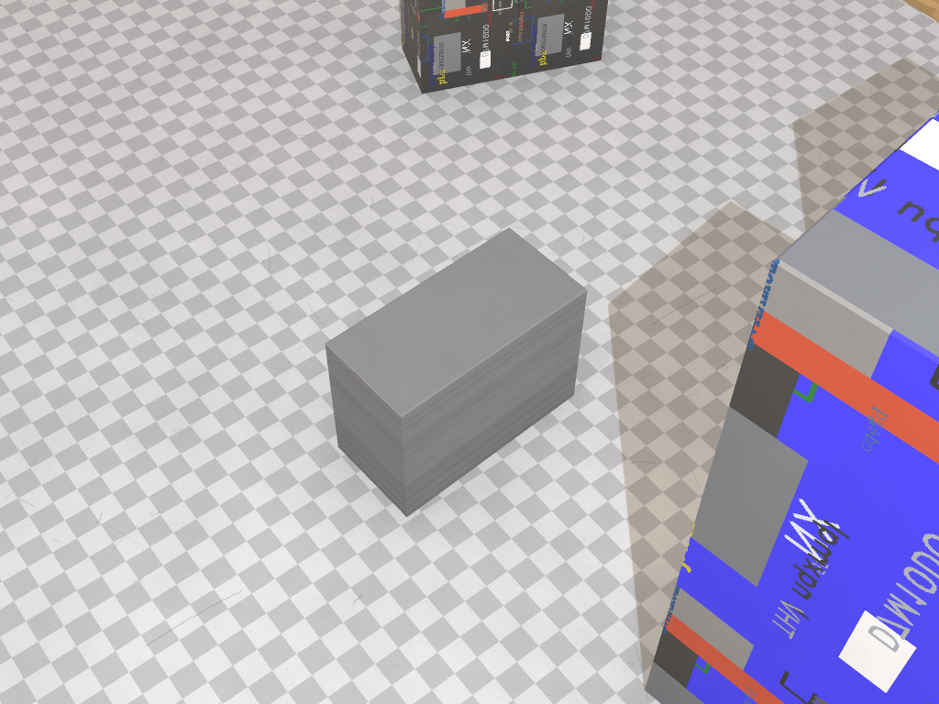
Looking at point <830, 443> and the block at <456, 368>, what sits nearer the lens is point <830, 443>.
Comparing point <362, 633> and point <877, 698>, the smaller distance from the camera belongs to point <877, 698>.
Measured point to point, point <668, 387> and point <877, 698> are 19 cm apart.
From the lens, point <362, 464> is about 45 cm away.
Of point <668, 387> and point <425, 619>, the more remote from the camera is point <668, 387>.
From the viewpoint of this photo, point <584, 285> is 51 cm away.
